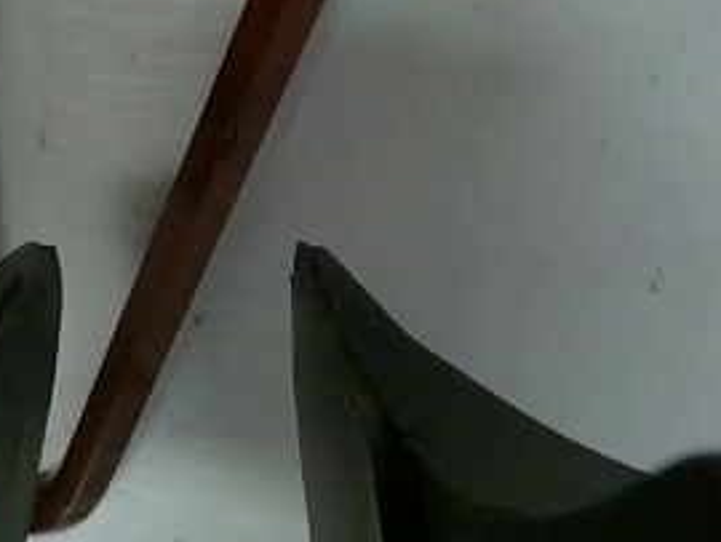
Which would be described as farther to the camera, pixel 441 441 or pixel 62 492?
pixel 62 492

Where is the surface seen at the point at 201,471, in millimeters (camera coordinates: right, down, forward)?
(-31, 38, 204)

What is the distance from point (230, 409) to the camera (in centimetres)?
19.5

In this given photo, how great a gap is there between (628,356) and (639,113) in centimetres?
4.5

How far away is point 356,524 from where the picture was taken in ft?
0.291

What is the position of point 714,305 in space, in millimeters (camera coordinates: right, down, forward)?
(56, 5, 176)

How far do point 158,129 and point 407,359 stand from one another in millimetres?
74

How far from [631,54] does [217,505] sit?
11.6 centimetres

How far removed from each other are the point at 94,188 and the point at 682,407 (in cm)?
10.6

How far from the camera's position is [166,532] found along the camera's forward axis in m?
0.215

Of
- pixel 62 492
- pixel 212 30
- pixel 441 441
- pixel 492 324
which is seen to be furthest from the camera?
pixel 62 492

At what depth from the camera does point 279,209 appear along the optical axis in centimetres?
16.9

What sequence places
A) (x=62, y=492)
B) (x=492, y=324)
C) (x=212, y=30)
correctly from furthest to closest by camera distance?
(x=62, y=492), (x=492, y=324), (x=212, y=30)

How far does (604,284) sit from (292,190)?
5.2cm

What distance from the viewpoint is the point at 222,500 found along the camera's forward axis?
8.21 inches

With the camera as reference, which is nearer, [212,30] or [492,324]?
[212,30]

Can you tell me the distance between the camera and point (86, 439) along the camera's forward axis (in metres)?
0.193

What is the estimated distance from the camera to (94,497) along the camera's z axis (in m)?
0.205

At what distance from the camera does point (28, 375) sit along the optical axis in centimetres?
12.4

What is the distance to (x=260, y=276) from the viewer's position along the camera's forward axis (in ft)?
0.581

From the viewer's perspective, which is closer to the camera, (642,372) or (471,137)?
(471,137)

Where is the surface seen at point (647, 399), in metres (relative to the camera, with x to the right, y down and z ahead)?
(0.048, 0.021, 0.188)
